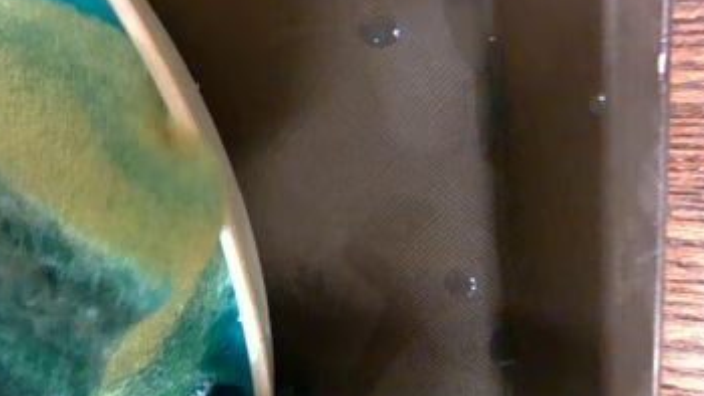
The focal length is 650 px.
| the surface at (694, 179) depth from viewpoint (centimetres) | 7.6 |
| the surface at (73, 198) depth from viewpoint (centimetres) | 7.8 |
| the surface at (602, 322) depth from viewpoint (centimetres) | 8.0 |
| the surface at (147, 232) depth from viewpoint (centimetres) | 8.0 |
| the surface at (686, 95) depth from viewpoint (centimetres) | 7.3 |
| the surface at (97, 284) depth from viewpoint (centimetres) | 8.1 |
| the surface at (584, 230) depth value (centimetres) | 7.8 |
